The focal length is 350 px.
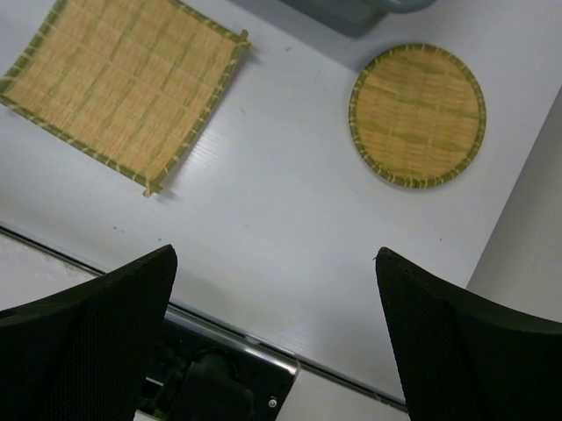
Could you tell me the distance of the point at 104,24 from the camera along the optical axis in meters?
0.40

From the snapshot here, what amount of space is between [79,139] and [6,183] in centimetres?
10.1

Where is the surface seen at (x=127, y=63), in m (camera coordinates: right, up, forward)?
(-0.191, 0.171, 0.404)

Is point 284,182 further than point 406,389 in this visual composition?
Yes

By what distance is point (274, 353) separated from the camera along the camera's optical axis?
0.43m

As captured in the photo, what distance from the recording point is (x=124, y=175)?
0.40 meters

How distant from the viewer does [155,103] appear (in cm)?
40.8

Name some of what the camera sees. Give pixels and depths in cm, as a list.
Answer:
- round yellow woven mat (417,115): 43.5 cm

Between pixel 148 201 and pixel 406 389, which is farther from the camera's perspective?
pixel 148 201

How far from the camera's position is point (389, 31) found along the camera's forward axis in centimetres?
43.4

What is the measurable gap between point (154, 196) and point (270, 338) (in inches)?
9.01

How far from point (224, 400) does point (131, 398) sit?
0.735ft

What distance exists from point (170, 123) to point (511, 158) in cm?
44.4

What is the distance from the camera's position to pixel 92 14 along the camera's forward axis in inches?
15.65

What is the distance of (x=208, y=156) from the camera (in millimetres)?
420

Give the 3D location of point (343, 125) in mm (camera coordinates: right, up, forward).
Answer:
(69, 104, 434)

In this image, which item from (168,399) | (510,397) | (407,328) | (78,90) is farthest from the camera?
(78,90)

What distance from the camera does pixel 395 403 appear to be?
18.00 inches
